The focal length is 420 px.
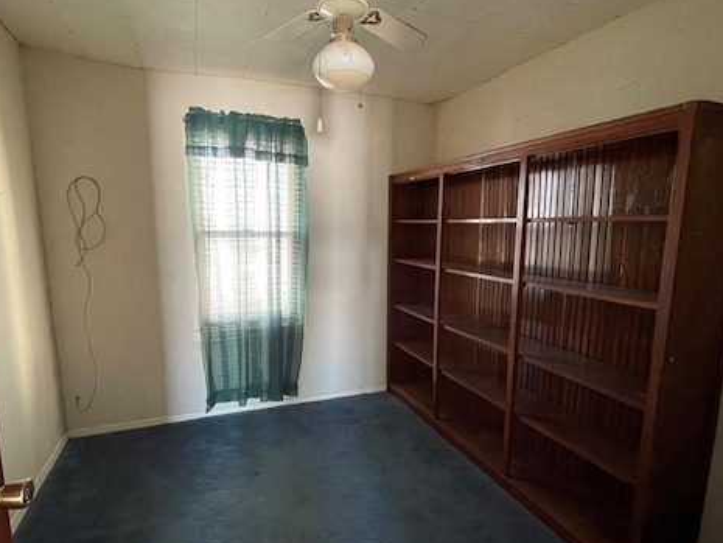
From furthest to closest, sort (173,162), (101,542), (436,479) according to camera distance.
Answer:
(173,162) > (436,479) > (101,542)

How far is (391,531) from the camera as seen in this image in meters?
1.95

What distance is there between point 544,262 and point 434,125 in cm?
166

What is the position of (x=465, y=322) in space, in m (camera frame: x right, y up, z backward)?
(0.72, -0.36, -2.91)

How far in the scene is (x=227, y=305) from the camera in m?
2.98

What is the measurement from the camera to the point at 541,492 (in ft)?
7.05

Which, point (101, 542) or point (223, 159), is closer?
point (101, 542)

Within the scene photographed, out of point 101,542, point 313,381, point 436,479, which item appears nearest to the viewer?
point 101,542

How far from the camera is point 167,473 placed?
2.38m

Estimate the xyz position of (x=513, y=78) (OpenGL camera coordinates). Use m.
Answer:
(0.96, 1.20, -2.71)

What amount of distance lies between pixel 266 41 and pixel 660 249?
219 cm

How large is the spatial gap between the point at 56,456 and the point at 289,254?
1.94 m

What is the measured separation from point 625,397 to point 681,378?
202 millimetres

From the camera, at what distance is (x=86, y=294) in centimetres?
270

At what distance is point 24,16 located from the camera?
6.81 ft

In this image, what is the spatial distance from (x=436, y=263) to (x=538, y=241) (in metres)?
0.68

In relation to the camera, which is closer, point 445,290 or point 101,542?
point 101,542

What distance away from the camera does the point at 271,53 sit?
2.48 meters

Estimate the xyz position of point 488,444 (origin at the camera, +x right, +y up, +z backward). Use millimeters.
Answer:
(805, -1098, -2618)

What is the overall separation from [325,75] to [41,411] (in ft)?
7.95

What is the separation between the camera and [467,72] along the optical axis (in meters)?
2.79

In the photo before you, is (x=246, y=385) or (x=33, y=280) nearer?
(x=33, y=280)

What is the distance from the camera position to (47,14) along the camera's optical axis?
80.9 inches
